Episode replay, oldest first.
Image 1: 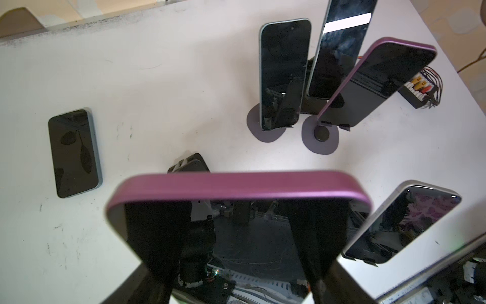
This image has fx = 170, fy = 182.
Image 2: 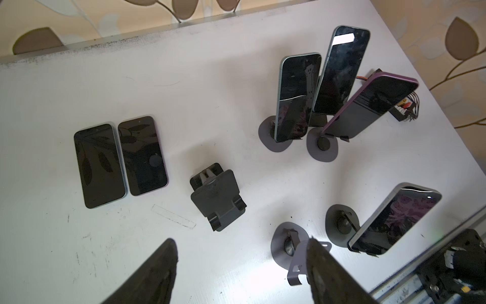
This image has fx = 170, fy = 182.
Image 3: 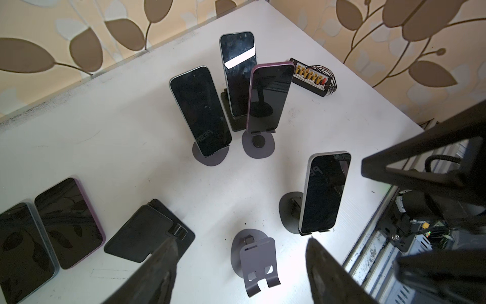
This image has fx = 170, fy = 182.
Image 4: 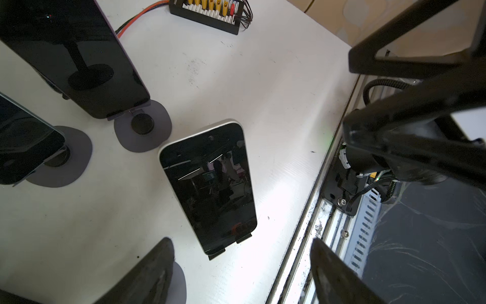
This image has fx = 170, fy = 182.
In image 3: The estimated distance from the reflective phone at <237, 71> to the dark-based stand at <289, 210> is 29.8 cm.
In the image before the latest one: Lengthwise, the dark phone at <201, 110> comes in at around 14.4 cm.
